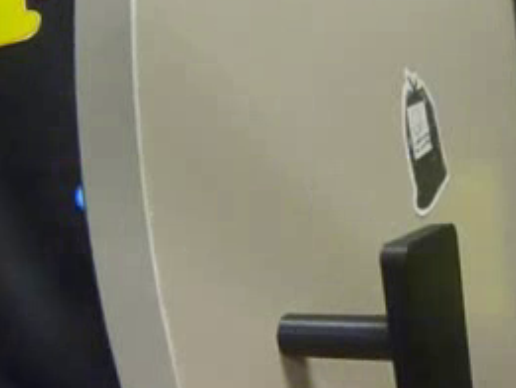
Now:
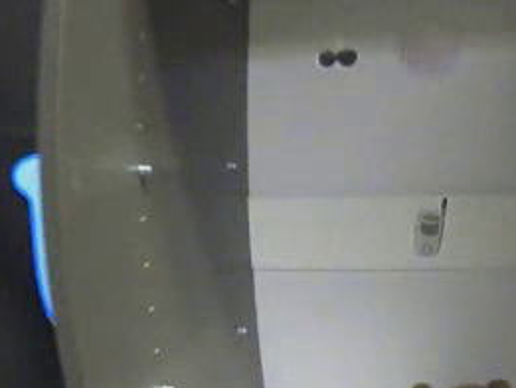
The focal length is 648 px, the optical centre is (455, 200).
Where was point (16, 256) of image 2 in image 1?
[81, 266]
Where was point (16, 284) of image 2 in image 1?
[83, 284]
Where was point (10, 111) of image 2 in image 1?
[68, 150]
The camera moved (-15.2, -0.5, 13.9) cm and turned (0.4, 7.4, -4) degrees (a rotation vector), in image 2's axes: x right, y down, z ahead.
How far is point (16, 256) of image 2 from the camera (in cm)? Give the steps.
Match in image 1: (81, 266)
Lens distortion: too large to triangulate
Depth by eye ≈ 61.1 cm
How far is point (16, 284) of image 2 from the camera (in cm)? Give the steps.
Match in image 1: (83, 284)
Lens distortion: too large to triangulate
Depth by eye ≈ 61.1 cm
